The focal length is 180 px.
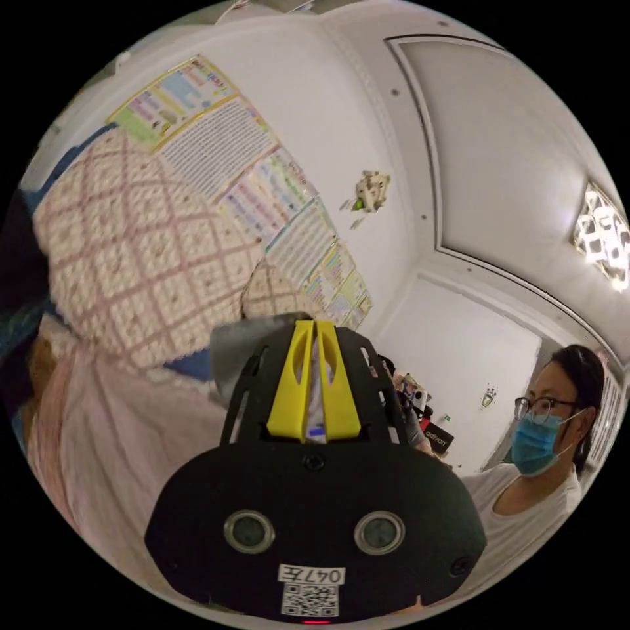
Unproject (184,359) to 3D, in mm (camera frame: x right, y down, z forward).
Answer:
(-566, 168, 655)

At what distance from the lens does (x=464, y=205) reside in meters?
1.83

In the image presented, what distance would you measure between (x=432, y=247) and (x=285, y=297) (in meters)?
3.30

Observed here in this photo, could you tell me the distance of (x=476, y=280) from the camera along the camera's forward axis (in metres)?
2.86

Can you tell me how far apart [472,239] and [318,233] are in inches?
106.71

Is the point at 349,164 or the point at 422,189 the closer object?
the point at 349,164

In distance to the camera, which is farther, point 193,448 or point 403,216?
point 403,216

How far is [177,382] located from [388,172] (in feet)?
9.15

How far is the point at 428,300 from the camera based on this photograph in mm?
3371

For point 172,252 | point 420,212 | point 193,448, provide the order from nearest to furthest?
point 193,448 → point 172,252 → point 420,212

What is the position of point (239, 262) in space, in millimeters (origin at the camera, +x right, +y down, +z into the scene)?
(-387, -287, 855)

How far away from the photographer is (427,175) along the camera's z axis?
5.764 ft

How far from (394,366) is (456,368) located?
3.939 ft

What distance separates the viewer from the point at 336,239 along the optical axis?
1.82 meters

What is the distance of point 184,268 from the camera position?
0.61 meters

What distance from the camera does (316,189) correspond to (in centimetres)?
134.6

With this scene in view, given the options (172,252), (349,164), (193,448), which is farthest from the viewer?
(349,164)

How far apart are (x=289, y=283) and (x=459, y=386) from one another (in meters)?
3.38

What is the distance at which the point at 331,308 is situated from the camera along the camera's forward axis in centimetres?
231.8

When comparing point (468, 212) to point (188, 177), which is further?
point (468, 212)

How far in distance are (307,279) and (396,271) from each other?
2.09 meters

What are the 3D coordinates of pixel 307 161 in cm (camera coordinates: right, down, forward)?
(-7.4, -126.6, 114.7)

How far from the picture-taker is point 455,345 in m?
2.85
